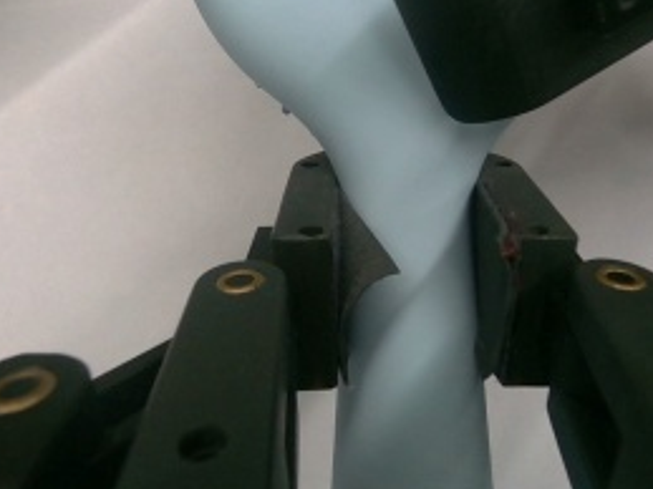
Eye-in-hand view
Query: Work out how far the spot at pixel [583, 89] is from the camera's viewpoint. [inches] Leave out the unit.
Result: 8
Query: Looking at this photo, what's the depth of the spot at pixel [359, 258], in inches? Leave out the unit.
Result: 4
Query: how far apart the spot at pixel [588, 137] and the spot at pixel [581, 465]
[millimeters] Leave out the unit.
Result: 150
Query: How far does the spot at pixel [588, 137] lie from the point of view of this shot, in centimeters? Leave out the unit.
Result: 19
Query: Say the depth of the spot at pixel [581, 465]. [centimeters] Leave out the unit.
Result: 7
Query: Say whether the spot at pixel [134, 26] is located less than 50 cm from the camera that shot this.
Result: yes
